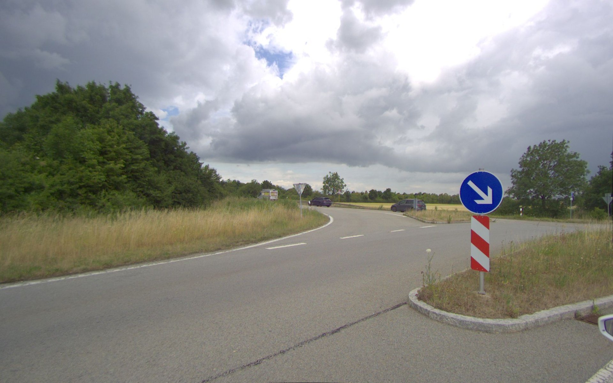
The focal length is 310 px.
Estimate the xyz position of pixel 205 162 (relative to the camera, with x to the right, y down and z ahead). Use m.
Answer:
(-14.11, -4.12, 42.81)

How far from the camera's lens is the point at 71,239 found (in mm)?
9029

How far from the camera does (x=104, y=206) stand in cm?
1669

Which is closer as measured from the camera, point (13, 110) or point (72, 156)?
point (72, 156)

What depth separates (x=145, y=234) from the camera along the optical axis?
10469mm

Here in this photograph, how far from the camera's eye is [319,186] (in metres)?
63.7

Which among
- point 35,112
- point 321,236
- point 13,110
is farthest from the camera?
point 13,110

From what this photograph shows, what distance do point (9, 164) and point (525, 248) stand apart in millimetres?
21607

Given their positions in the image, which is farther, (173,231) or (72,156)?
(72,156)

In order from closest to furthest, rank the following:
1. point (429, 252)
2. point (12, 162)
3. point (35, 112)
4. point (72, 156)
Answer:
point (429, 252) → point (12, 162) → point (72, 156) → point (35, 112)

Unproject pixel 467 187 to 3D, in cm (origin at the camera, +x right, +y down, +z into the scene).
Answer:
(230, -9, 457)

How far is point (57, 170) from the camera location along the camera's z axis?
17512 millimetres

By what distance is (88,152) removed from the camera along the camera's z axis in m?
18.8

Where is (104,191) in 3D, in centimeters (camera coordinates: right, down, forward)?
(-1111, -10, 1708)

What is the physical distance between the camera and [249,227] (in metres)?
14.3

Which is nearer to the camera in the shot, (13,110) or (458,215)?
(458,215)

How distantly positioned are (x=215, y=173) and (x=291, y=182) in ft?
82.8

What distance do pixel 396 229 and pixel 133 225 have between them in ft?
33.2

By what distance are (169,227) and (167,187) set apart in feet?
39.3

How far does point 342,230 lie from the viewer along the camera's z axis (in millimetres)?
13200

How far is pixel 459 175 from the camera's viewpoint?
490 cm

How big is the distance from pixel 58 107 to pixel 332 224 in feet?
70.6

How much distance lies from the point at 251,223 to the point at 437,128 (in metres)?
12.3
